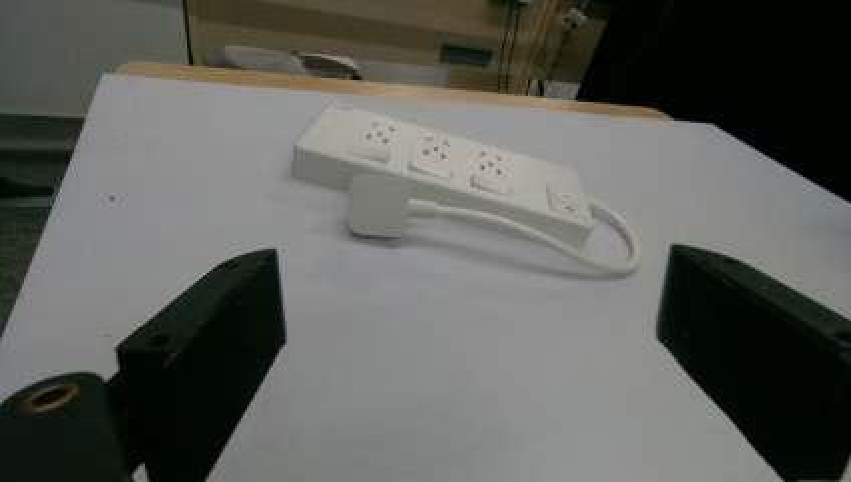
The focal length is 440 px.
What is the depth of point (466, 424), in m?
0.189
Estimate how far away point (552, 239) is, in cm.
27.6
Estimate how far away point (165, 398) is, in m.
0.061
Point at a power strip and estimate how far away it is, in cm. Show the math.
Location: (462, 173)
Edge pixels: (302, 137), (588, 209)
Apparent span = sqrt((588 - 302)**2 + (209 - 137)**2) = 295 px
True span ~ 21.1 cm
Depth = focal length * true span / apparent span = 440 * 21.1 / 295 = 31.5 cm
